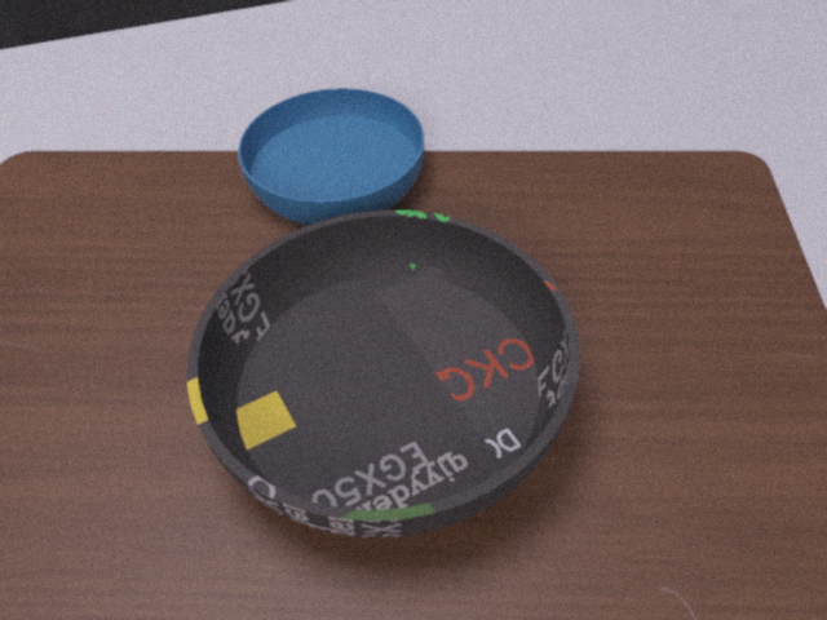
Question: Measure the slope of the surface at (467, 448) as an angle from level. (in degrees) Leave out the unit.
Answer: 0

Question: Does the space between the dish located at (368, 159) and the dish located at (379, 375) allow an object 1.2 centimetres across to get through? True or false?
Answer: true

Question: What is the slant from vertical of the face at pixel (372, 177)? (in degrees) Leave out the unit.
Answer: 90

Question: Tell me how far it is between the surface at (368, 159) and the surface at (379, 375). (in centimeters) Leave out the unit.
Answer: 13.1

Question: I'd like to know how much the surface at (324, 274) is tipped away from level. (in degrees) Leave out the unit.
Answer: 58

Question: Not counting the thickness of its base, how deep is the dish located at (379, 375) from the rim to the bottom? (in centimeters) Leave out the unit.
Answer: 2.6

